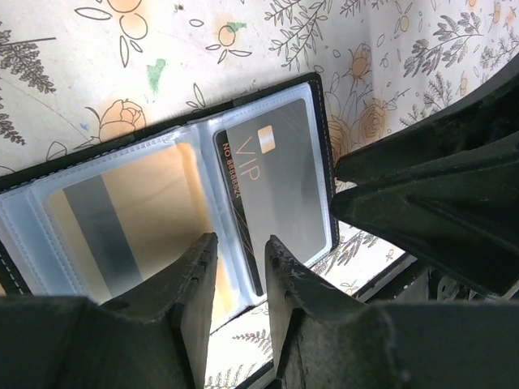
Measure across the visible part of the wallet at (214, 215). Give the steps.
Actual size ≈ 15.6 cm
Endpoints: (3, 286), (331, 177)
Size in the image = √((331 - 3)² + (286 - 177)²) = 346 px
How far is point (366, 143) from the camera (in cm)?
21.6
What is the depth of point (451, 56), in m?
0.25
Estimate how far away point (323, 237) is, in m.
0.20
